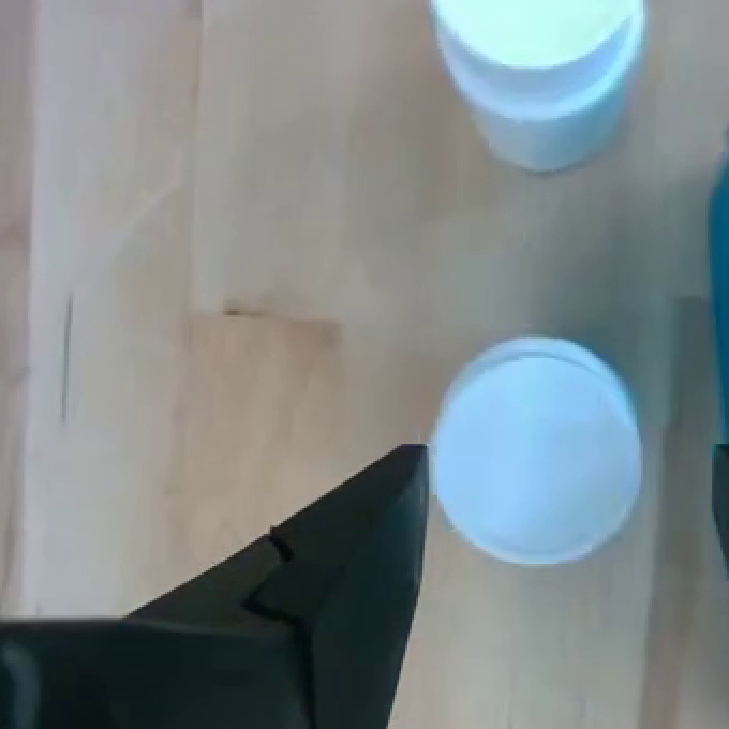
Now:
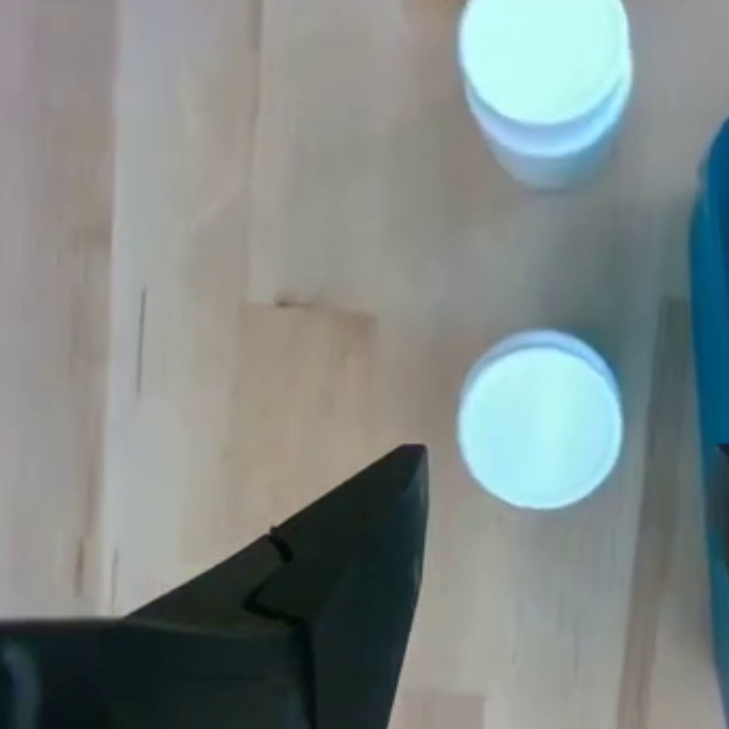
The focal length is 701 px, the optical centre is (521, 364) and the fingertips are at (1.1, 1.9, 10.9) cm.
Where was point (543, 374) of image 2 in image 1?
[539, 386]
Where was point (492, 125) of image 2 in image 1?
[472, 82]
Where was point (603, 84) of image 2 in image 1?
[610, 22]
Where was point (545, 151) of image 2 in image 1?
[540, 109]
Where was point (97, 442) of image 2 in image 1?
[16, 474]
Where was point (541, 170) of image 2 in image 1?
[534, 137]
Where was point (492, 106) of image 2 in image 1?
[471, 50]
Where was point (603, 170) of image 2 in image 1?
[608, 146]
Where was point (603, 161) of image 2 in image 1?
[610, 135]
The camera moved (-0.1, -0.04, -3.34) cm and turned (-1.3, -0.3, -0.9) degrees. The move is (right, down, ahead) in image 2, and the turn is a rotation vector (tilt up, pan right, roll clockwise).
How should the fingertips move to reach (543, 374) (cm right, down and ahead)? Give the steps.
Same point in image 1: (539, 386)
Lens distortion: small
Without the rotation = (539, 386) rotated by (1.3, 0.3, 0.9) degrees = (542, 370)
Parallax in y = 370 - 374 = -4 px, too small to triangulate
Depth ≈ 14.9 cm
Right of the camera = (x - centre x) * depth / focal length = (543 - 521) * 14.9 / 701 = 0.5 cm
Down from the camera = (y - centre y) * depth / focal length = (374 - 364) * 14.9 / 701 = 0.2 cm
Offset = (right, down, depth) - fingertips = (0.5, 0.2, 14.9) - (1.1, 1.9, 10.9) = (-0.6, -1.7, 4.0) cm
Between the fingers? no
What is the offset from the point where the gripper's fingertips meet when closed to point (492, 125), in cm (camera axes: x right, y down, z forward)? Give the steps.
Same point in image 1: (472, 82)
Lens distortion: small
Without the rotation = (472, 82) rotated by (1.3, 0.3, 0.9) degrees = (480, 63)
Parallax in y = 63 - 125 = -62 px
Pixels from centre = 63 - 364 = -301 px
Depth = (focal length * move down - pixels from centre * move ahead) / parallax = (701 * (-0.04) - (-301) * (-3.34)) / (-62) = (-28.04 - 1005.34) / (-62) = -1033.38 / (-62) = 16.7 cm
Right of the camera = (x - centre x) * depth / focal length = (492 - 521) * 16.7 / 701 = -0.7 cm
Down from the camera = (y - centre y) * depth / focal length = (125 - 364) * 16.7 / 701 = -5.7 cm
Offset = (right, down, depth) - fingertips = (-0.7, -5.7, 16.7) - (1.1, 1.9, 10.9) = (-1.8, -7.6, 5.8) cm
Between the fingers? no
